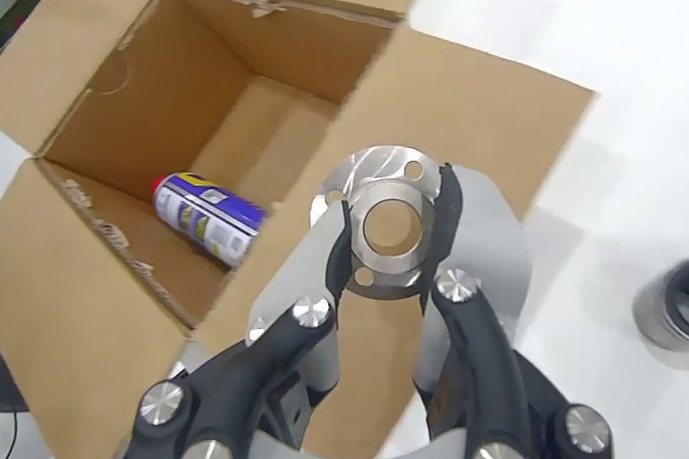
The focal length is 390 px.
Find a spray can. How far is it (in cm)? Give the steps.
Pixel: (208, 215)
Edge pixels: (189, 238), (220, 187)
Apparent span = √((220 − 189)² + (238 − 187)²) = 60 px
True span ≈ 5.8 cm
Depth = focal length × true span / apparent span = 390 × 5.8 / 60 = 37.7 cm
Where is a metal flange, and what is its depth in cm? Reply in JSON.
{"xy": [384, 172], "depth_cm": 13.1}
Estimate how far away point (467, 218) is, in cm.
10.1
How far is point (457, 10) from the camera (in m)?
0.434
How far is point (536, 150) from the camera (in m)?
0.187
